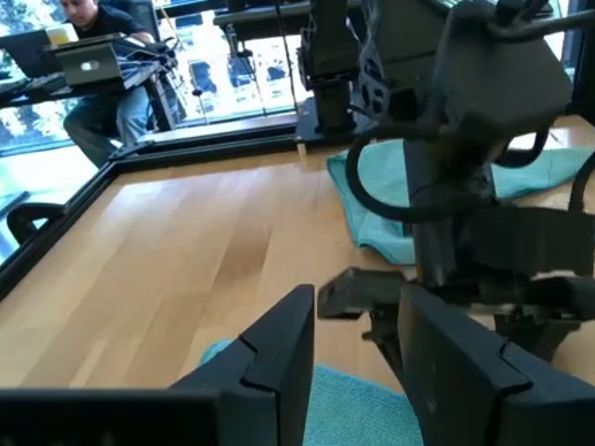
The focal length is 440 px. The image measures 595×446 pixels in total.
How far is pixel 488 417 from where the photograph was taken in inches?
2.32

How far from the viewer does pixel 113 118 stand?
2.468 metres

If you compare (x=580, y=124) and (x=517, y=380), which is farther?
(x=580, y=124)

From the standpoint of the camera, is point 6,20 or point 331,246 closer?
point 331,246

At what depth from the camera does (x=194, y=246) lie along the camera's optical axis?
0.500 meters

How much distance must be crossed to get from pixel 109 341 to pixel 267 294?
145mm

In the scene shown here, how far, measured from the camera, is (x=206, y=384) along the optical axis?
6.0 cm

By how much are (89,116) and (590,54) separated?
2470mm

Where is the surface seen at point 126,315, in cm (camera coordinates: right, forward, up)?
(-16.1, 41.8, -8.7)

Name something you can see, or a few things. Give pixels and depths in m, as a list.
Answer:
- person (83, 14): 2.235 m

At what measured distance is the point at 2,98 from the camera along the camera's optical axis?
1920 millimetres

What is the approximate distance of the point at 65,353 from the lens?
1.269 ft

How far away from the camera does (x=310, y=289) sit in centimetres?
10.3

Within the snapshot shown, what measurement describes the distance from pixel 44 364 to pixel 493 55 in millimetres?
411

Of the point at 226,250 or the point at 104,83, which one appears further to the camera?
the point at 104,83

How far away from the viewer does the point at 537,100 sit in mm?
209

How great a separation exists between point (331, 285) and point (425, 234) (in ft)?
0.217

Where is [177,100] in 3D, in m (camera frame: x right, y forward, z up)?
(-0.670, 2.506, 0.692)
